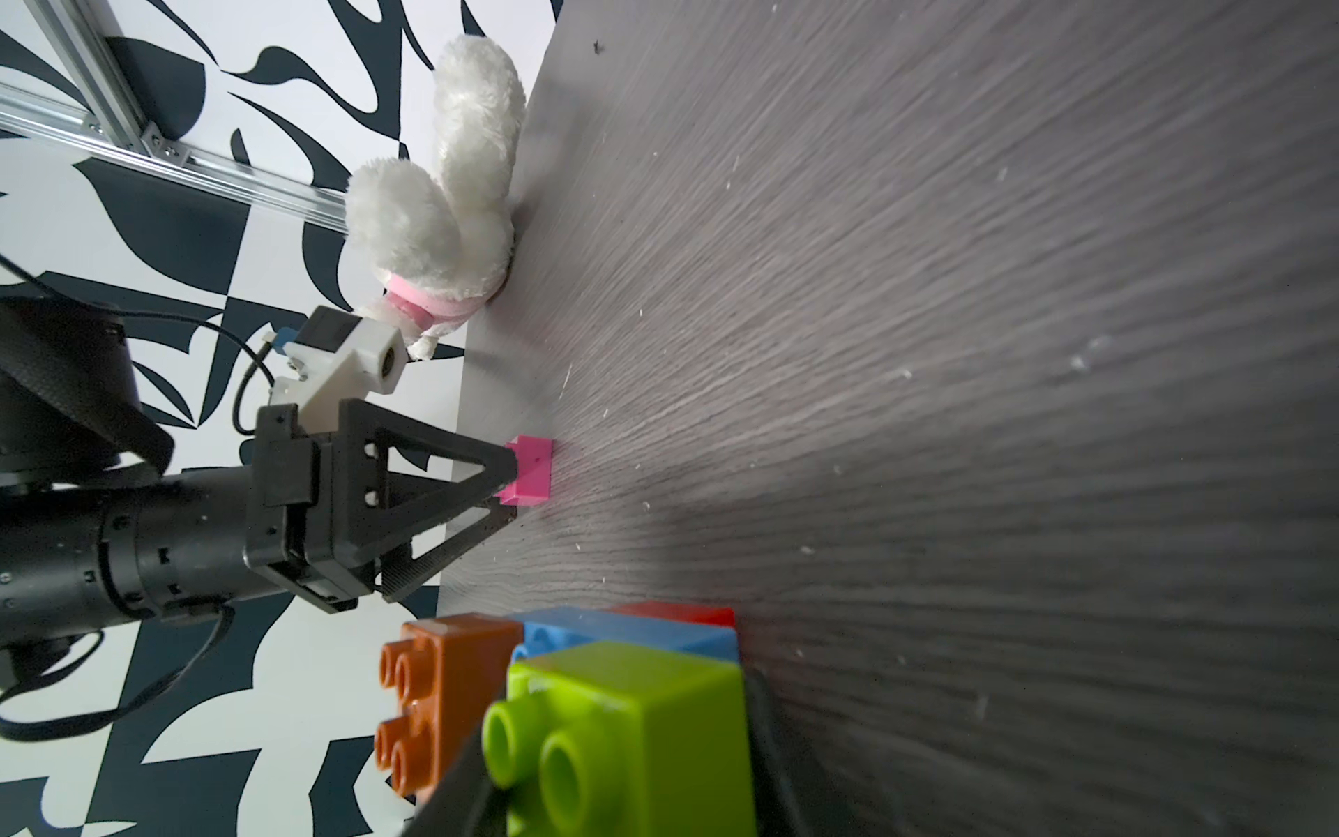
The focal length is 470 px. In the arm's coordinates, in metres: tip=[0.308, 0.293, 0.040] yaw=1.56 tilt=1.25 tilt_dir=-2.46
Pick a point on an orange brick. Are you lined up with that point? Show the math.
Orange brick: at (442, 695)
Spot straight below the gripper: (751, 682)
Error right in the image ~ -0.015 m
Error up in the image ~ -0.001 m
Image right, in the arm's axes = (cos(yaw), sin(yaw)) = (cos(1.56), sin(1.56)) = (0.011, 1.000)
Image up, in the arm's axes = (-sin(yaw), cos(yaw)) = (-1.000, 0.011)
Move = error right * image right + error up * image up = -0.015 * (0.011, 1.000) + (-0.001) * (-1.000, 0.011) = (0.001, -0.015) m
New position = tip + move = (0.308, 0.293) + (0.001, -0.015) = (0.309, 0.278) m
Distance to move = sqrt(0.001**2 + (-0.015)**2) = 0.015 m
Lined up (within 0.02 m)? 0.015 < 0.02, so yes
